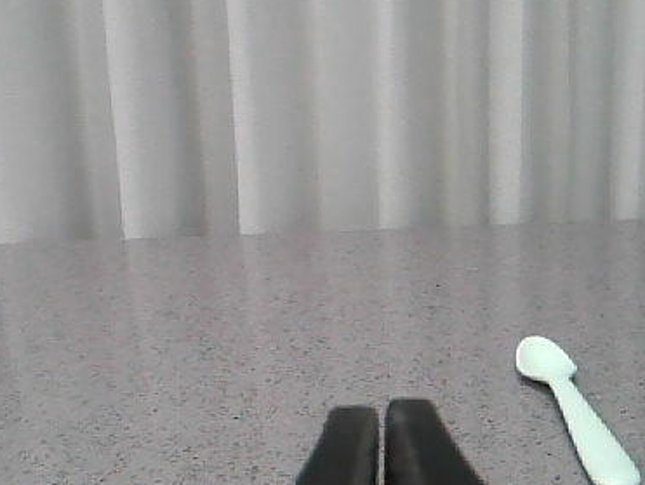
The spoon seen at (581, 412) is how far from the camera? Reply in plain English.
From where the picture was taken, the spoon seen at (581, 412) is about 426 millimeters away.
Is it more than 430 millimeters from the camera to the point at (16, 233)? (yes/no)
Yes.
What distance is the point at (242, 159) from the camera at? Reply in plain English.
Relative to the camera, the point at (242, 159) sits at a depth of 847 millimeters.
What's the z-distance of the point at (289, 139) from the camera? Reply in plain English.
In this image, the depth of the point at (289, 139) is roughly 875 millimeters.
